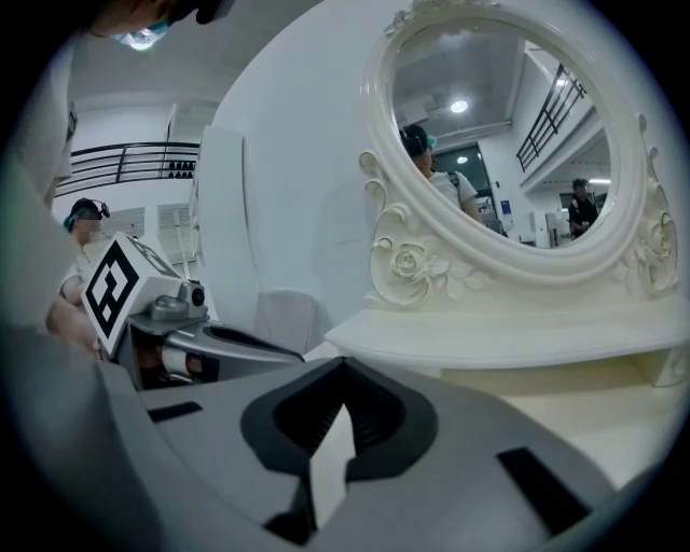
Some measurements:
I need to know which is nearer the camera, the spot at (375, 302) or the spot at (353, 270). spot at (375, 302)
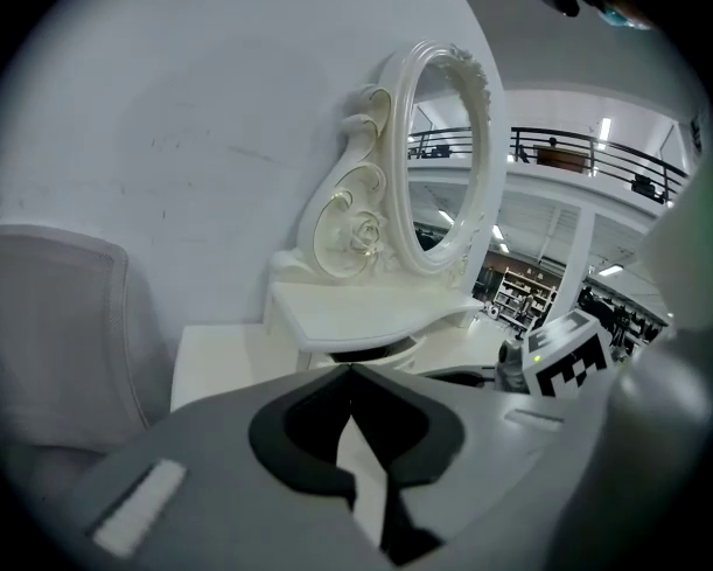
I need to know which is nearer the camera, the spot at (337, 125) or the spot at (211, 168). spot at (211, 168)
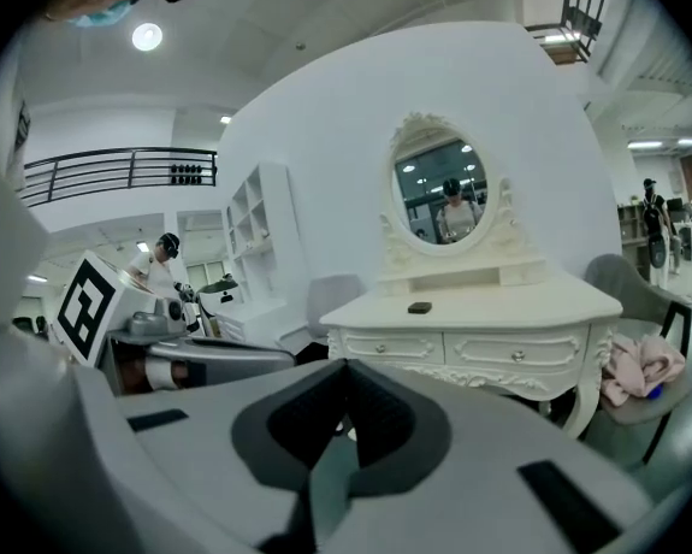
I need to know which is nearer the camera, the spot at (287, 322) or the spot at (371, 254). spot at (371, 254)
